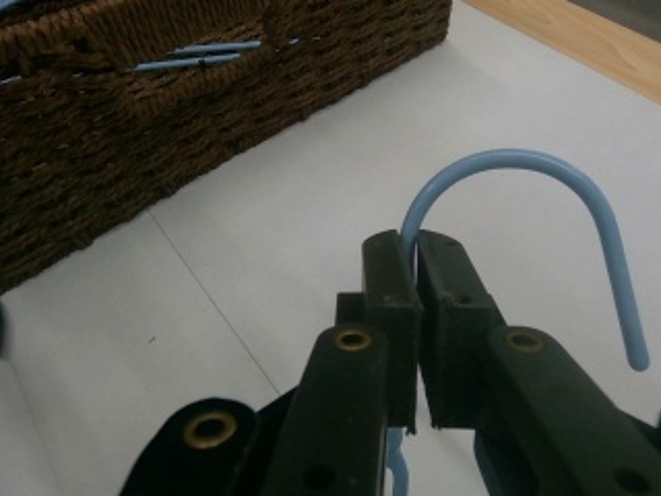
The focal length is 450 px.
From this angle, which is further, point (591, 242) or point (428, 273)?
point (591, 242)

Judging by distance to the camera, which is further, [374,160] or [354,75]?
[354,75]

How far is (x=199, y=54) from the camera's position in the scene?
226 mm

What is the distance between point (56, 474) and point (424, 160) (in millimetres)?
240

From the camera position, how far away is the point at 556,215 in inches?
9.45

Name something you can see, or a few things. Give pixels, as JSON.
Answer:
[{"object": "hook", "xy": [538, 160]}]

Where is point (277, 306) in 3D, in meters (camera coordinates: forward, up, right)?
(0.230, -0.030, -0.026)

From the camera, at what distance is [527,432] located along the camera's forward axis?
0.175 ft

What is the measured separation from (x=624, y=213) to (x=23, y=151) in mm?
303

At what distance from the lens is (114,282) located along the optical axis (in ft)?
0.811

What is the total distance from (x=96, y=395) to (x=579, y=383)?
0.217 metres

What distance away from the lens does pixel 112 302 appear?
0.241 m

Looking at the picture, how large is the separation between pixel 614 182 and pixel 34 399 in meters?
0.322

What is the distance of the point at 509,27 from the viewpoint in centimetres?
33.7

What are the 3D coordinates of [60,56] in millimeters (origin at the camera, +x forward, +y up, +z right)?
(189, 77, -108)

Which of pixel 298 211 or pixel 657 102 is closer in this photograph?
pixel 298 211

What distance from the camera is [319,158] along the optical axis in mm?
281

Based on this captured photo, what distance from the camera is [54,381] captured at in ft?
0.724
